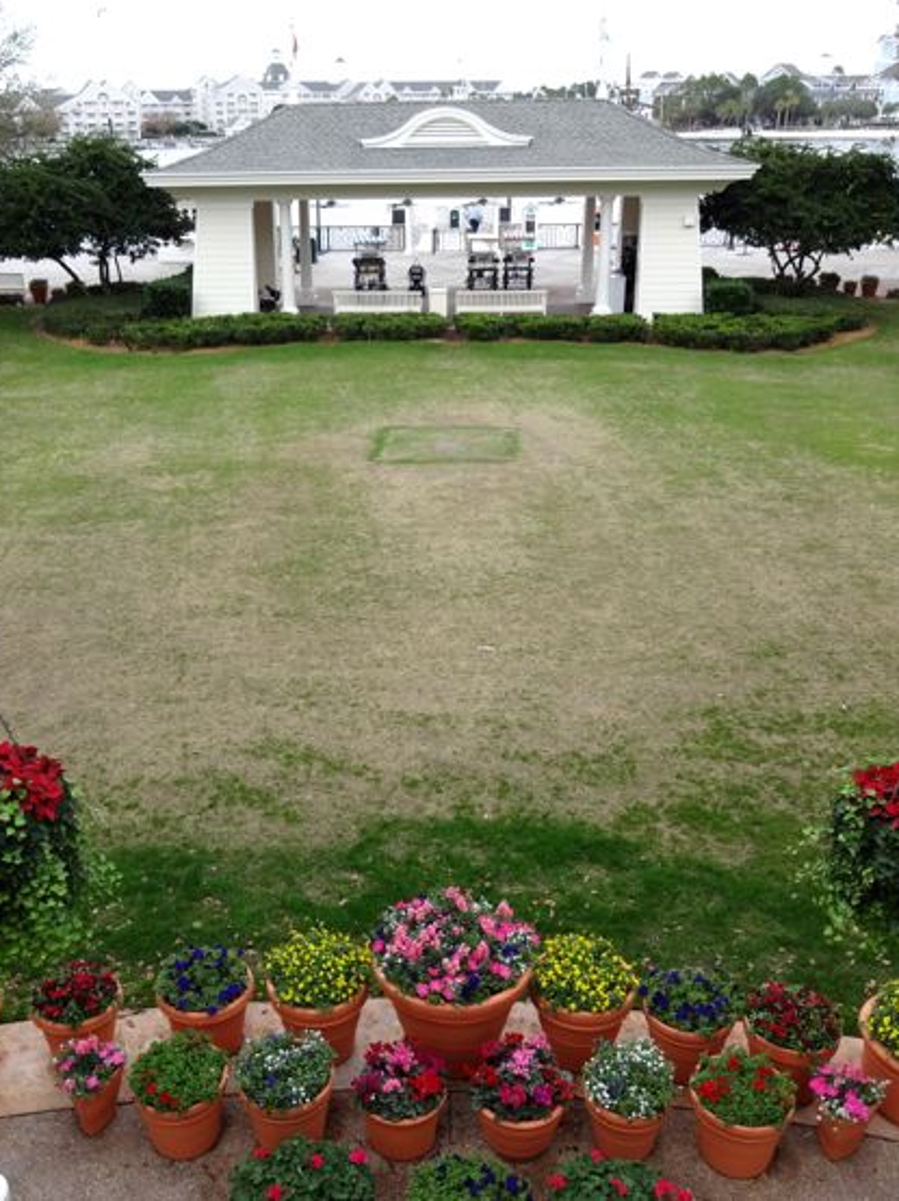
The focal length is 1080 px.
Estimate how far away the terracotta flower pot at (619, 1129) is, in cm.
401.6
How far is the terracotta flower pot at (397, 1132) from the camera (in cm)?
409.8
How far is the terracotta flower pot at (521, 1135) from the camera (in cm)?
405.5
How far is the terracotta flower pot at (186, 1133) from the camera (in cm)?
407.8
